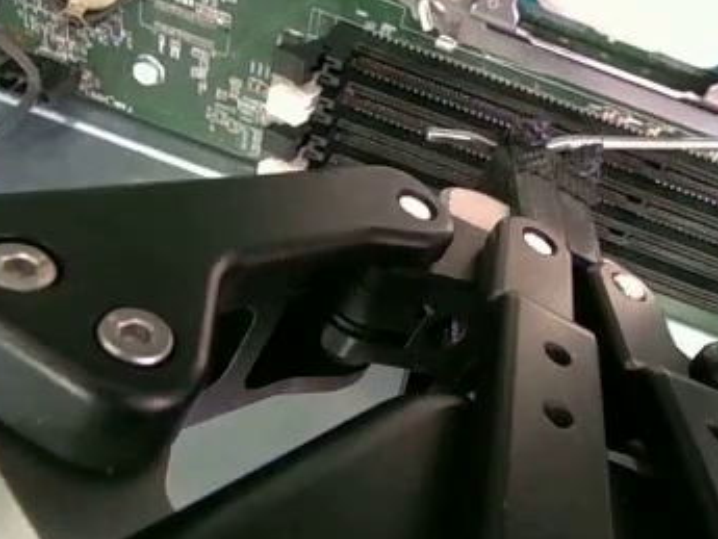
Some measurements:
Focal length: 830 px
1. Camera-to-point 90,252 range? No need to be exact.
About 8 cm
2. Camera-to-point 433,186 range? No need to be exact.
About 20 cm
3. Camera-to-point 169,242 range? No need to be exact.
About 9 cm
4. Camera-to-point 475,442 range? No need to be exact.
About 8 cm
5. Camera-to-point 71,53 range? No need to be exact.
About 21 cm
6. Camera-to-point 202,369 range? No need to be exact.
About 8 cm
